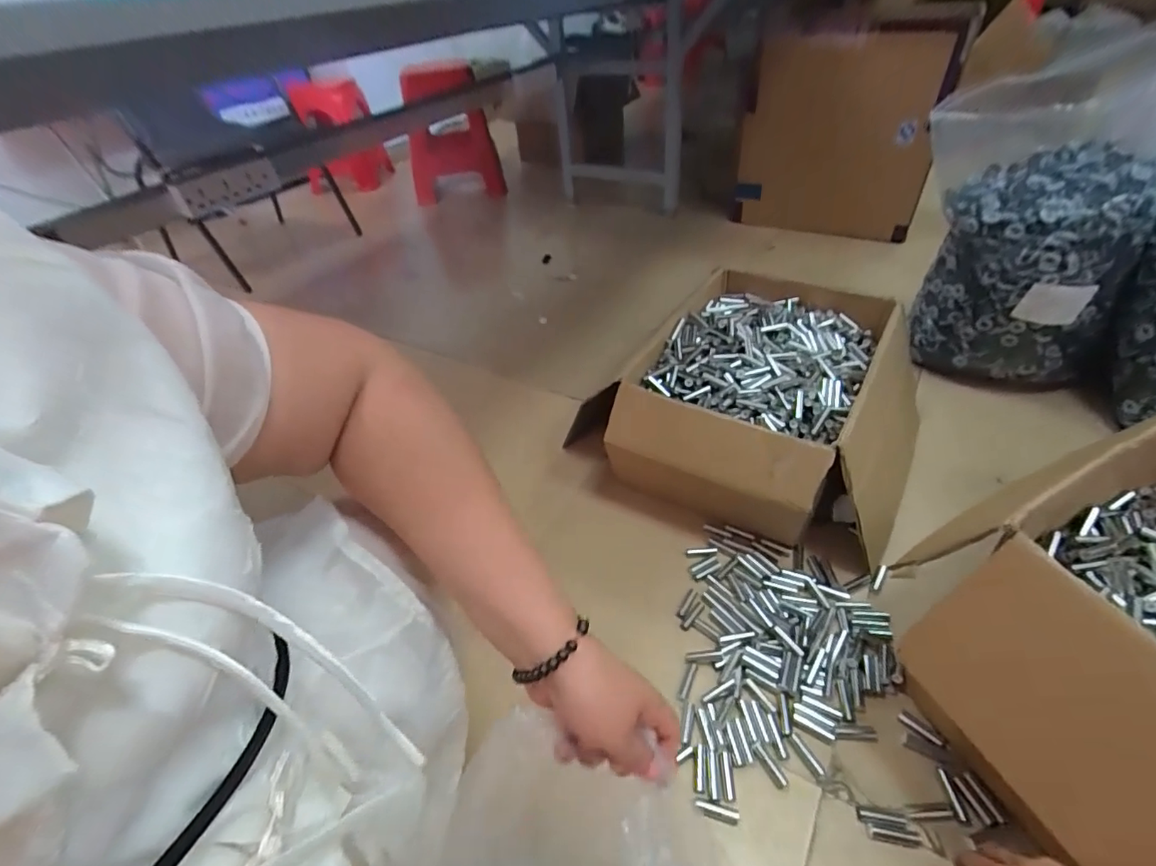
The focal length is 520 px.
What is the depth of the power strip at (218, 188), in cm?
86.7
